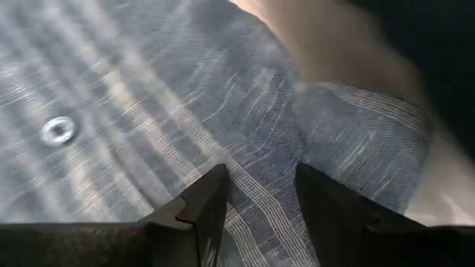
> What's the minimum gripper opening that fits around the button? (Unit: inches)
0.8
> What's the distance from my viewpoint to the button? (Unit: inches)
5.1
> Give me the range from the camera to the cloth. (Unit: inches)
4.9
